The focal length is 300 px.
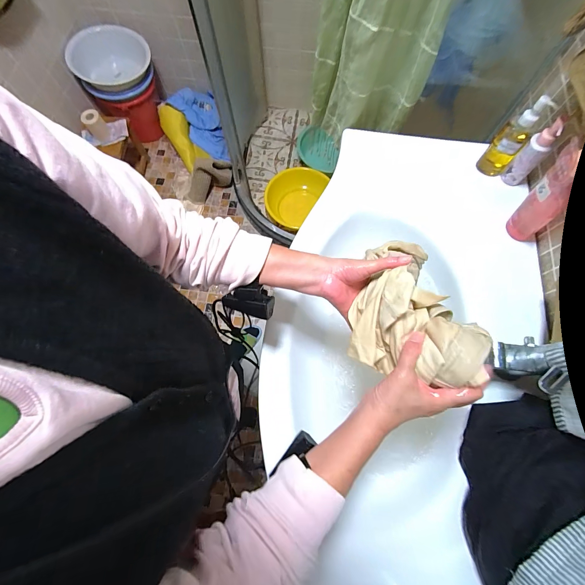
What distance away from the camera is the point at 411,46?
0.592 metres

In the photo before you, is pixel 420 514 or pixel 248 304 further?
pixel 420 514

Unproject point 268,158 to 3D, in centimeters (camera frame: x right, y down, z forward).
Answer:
(-14.5, -81.4, 180.2)

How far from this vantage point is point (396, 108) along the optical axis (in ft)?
2.378

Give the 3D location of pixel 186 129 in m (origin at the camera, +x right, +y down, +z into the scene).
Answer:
(-0.643, -0.984, 1.790)

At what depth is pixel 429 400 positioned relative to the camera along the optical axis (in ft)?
1.090

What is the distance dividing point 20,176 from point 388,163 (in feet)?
2.488

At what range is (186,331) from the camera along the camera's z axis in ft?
1.114

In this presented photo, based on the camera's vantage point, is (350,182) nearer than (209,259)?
No

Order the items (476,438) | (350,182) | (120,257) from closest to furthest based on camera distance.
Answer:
(120,257) → (476,438) → (350,182)

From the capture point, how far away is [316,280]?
16.14 inches

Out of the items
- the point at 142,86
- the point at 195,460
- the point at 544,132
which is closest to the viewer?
the point at 195,460

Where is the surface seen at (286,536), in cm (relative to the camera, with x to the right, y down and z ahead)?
(-0.5, 23.0, 27.9)

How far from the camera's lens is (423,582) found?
466mm

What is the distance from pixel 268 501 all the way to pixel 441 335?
10.17 inches

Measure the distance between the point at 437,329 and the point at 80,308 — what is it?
34.6 cm

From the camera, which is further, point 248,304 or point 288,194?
point 288,194

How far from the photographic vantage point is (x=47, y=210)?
18.4cm

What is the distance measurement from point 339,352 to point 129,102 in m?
1.895

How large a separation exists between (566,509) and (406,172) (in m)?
0.698

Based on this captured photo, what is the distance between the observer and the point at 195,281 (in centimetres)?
38.5

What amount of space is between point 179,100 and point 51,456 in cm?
207.2

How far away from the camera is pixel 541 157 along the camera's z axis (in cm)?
58.5
